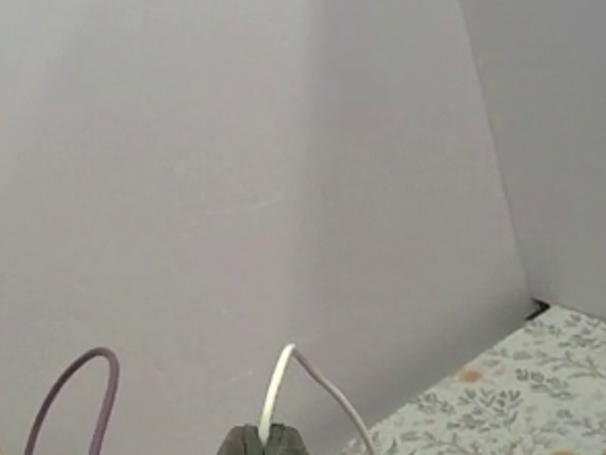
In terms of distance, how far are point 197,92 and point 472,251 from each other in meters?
0.469

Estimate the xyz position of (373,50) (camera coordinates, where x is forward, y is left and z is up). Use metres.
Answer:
(1.030, -0.084, 0.211)

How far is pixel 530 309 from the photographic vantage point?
1245 millimetres

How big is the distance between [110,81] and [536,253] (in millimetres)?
642

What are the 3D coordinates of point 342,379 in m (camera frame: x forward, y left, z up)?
(1.080, -0.053, -0.205)

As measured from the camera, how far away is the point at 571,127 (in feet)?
3.359

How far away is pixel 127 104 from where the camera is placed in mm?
886

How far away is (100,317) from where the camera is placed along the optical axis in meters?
0.905

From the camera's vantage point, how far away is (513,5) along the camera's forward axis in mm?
1017

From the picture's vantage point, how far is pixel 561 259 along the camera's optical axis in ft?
3.740

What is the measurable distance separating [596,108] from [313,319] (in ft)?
1.382

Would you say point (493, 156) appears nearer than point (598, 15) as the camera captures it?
No

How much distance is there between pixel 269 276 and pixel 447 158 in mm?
299

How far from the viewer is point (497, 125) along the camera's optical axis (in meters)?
1.133

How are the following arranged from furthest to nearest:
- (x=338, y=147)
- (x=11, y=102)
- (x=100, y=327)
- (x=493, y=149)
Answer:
(x=493, y=149) > (x=338, y=147) > (x=100, y=327) > (x=11, y=102)

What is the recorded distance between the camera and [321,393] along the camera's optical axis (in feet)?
3.530

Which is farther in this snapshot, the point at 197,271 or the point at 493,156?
the point at 493,156

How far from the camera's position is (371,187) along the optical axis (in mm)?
1062

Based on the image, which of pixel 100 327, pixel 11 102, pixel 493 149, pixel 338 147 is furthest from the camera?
pixel 493 149

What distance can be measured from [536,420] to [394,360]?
23.1 centimetres

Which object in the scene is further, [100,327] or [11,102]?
[100,327]

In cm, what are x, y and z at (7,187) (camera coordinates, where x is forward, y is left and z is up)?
(83.5, 30.4, 4.0)

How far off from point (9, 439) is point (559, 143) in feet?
2.473
